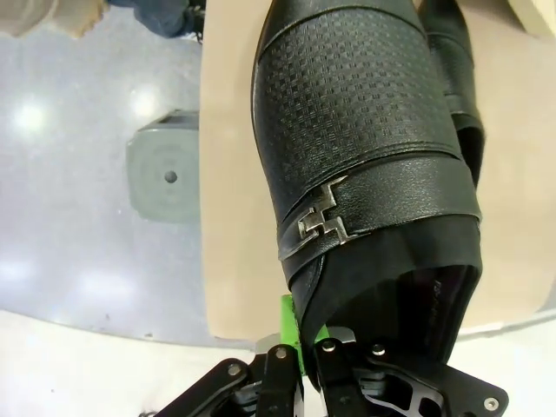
[request] What distance is there between the surface at (205, 31) and the surface at (167, 112)?
A) 49.2 cm B) 92.5 cm
[reply] B
[request] depth check: the surface at (167, 112) vs the surface at (68, 296), which is farther
A) the surface at (68, 296) B) the surface at (167, 112)
[reply] A
[request] Compute the depth of the surface at (205, 31) in camera coordinates.
A) 6.3 cm B) 55.7 cm C) 13.1 cm D) 27.0 cm
[reply] D
[request] Report the depth value at the surface at (336, 370).
A) 9.0 cm B) 17.6 cm
[reply] A
[request] Compute the norm of the vector from the surface at (13, 192) to the surface at (162, 295).
A) 139.9 cm B) 94.2 cm
[reply] B
[request] How far off is the surface at (261, 16) from whoever took this picture?
A) 7.3 cm B) 26.6 cm C) 14.0 cm D) 50.7 cm
[reply] B
[request] Please determine how far apart the surface at (336, 370) and the surface at (68, 296) are.
A) 52.0 cm B) 115.8 cm C) 77.6 cm D) 172.9 cm
[reply] D
[request] depth from camera for the surface at (162, 295)
A) 262.7 cm B) 991.3 cm C) 510.3 cm D) 135.3 cm
[reply] D
